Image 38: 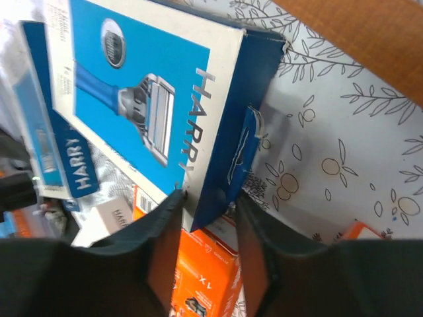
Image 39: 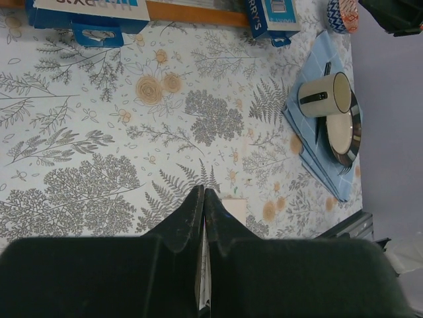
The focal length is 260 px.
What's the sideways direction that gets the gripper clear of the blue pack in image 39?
Right.
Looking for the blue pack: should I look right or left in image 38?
Left.
